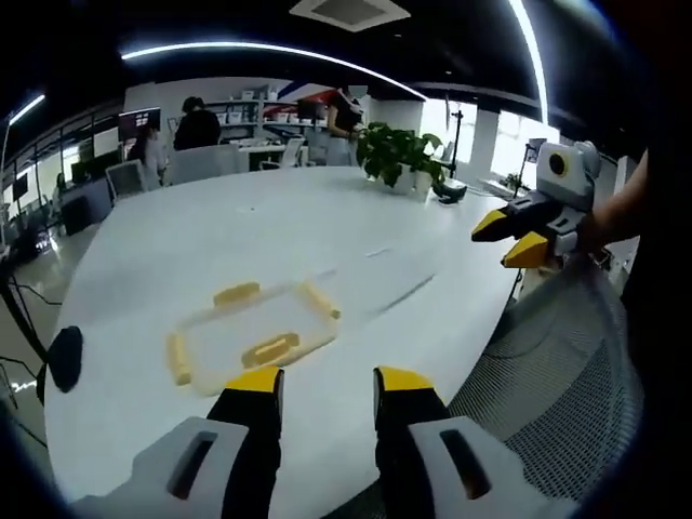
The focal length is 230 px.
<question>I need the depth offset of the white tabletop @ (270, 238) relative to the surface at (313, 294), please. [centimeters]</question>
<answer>14.2 centimetres</answer>
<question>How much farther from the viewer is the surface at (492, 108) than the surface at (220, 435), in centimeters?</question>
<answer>348.3 centimetres</answer>
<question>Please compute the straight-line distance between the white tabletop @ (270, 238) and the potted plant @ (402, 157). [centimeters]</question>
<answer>59.3 centimetres</answer>
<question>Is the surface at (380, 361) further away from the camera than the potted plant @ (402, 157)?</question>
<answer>nope</answer>
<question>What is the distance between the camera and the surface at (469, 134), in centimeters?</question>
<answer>426.4 centimetres</answer>
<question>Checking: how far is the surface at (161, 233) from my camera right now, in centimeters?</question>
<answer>42.9 centimetres</answer>
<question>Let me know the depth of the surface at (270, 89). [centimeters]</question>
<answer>421.2 centimetres</answer>
